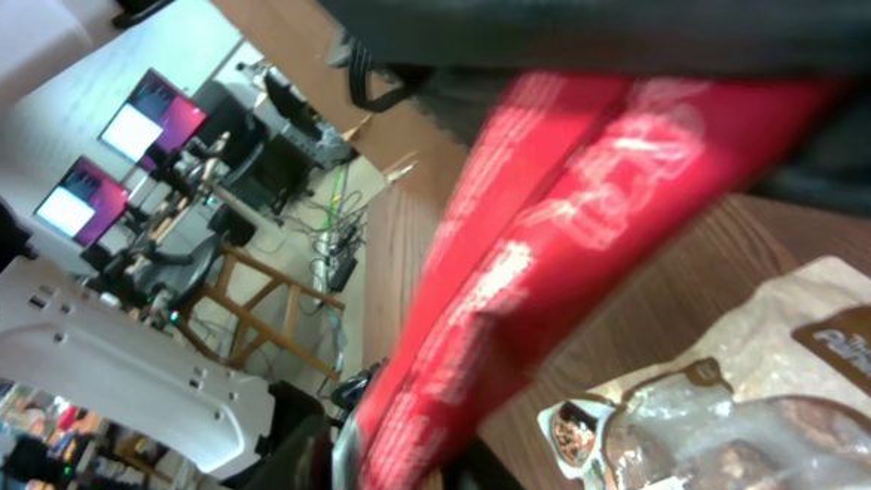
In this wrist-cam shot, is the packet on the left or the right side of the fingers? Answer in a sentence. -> The answer is right.
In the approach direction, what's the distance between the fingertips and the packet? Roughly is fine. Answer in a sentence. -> That'd be 142 millimeters.
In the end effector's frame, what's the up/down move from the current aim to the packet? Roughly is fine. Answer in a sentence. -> Jog 142 millimeters down.
